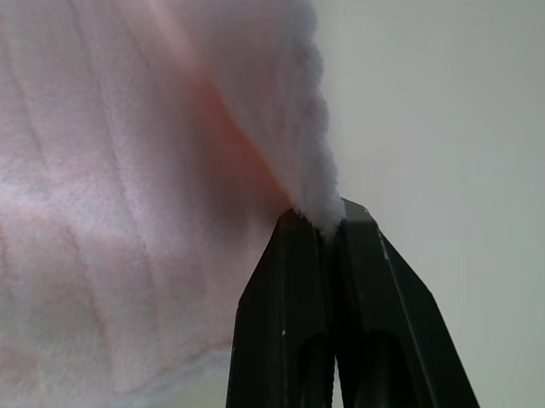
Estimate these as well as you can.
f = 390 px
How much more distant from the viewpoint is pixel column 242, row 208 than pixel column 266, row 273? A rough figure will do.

3 centimetres

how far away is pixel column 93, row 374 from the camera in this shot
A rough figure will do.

9 centimetres

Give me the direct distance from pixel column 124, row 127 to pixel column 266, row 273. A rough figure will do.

5 centimetres

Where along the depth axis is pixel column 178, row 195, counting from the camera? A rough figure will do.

9 centimetres

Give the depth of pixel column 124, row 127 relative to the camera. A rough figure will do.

8 centimetres

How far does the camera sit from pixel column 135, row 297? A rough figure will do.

9 centimetres

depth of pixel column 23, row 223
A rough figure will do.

8 centimetres

